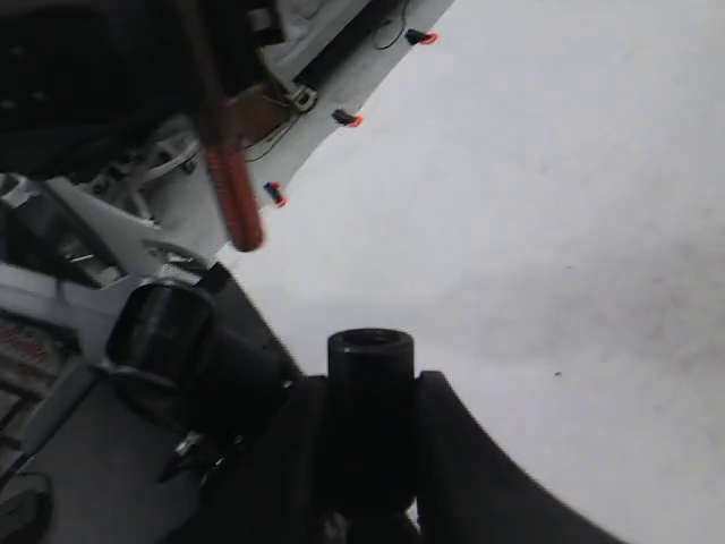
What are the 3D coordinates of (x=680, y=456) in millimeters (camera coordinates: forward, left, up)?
(341, -191, -127)

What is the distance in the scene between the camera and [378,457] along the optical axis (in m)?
0.11

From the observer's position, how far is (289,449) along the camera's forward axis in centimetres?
8.7

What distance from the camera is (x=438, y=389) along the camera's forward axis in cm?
10.7

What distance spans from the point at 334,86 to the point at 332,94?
54mm

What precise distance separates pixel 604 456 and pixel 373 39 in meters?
2.60

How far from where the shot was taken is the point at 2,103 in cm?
14.1

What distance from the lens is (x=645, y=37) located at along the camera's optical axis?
545 mm

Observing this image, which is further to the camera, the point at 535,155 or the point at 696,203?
the point at 535,155

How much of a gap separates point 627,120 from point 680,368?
0.24 meters

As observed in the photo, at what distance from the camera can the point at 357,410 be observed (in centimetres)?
10.6

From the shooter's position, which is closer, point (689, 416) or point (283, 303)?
point (689, 416)

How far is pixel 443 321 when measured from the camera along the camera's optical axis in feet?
1.67

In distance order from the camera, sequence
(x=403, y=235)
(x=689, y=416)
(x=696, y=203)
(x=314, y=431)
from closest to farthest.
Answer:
(x=314, y=431) → (x=689, y=416) → (x=696, y=203) → (x=403, y=235)

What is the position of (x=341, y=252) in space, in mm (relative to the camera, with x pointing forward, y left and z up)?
(659, 30, -5)

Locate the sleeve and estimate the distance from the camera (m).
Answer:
(370,353), 0.105 m

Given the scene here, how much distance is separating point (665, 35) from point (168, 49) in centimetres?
53.7

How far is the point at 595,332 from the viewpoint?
415 mm
